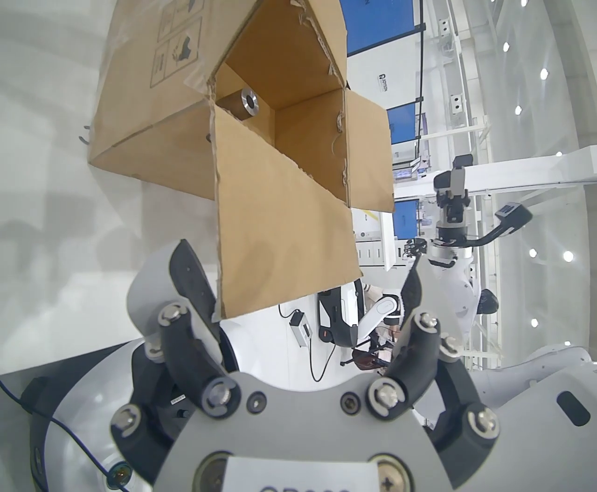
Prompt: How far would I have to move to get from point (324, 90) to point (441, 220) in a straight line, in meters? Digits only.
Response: 0.335

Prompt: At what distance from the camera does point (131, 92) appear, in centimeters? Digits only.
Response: 15.9

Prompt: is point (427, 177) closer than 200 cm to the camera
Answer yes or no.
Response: no

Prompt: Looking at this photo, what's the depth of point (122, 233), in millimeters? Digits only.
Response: 217

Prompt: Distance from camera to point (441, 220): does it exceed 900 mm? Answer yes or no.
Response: no

